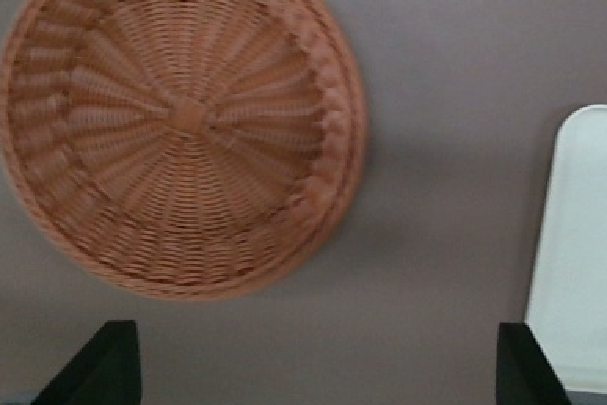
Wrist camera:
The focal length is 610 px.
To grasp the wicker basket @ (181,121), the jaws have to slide left.
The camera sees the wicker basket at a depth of 20.1 in.
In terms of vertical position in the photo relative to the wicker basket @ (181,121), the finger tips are further down.
